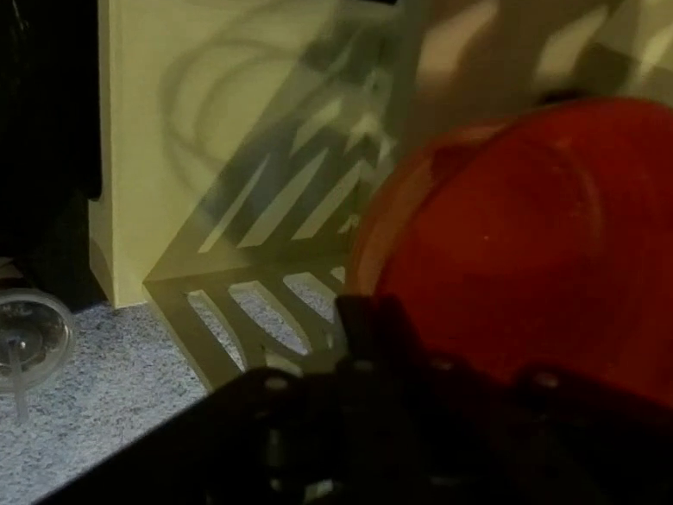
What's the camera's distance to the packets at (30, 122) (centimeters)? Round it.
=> Not visible
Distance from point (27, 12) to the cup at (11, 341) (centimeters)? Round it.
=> About 27 cm
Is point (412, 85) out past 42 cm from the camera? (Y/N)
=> N
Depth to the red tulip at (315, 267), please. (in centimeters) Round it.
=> Can't see any red tulip
